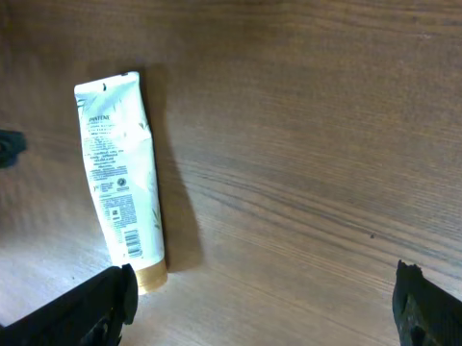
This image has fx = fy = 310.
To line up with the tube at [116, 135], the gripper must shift left.
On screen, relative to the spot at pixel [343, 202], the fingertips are lower.
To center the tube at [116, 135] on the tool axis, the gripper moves 0.139 m left and 0.023 m down.
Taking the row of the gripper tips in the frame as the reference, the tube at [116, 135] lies above it.
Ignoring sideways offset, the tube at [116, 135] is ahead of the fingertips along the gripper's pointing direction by 0.221 m.
